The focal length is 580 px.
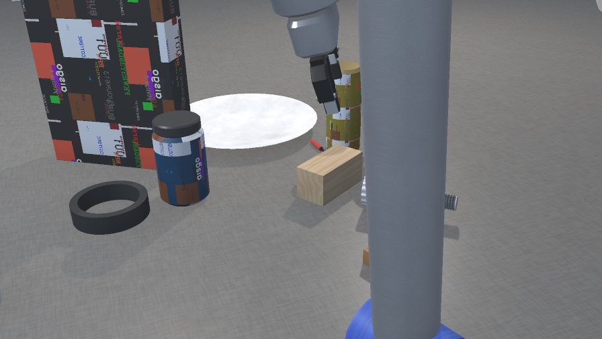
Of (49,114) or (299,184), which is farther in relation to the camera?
(49,114)

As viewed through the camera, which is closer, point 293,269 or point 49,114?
point 293,269

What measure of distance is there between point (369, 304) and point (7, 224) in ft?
1.79

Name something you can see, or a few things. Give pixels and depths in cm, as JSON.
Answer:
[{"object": "can", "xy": [350, 110], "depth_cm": 85.7}, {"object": "jar", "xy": [180, 157], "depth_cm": 71.9}, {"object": "plate", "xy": [252, 120], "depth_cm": 101.6}]

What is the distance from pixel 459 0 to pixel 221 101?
1252 mm

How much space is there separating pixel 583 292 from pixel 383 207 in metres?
0.40

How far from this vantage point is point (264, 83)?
1210 millimetres

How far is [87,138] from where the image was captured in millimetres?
858

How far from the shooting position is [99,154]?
86.6 cm

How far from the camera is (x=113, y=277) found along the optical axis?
2.041 feet

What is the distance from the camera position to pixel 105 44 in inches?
30.78

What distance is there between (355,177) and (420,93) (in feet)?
1.80

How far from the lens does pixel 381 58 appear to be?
247mm

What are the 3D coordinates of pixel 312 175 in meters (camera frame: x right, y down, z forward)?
(0.014, 0.008, 0.743)

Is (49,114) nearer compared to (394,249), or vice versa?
(394,249)

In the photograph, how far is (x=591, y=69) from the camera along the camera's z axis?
1.26m

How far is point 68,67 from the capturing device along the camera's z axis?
2.662ft

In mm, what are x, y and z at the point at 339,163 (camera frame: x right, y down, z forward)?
(51, -8, 763)
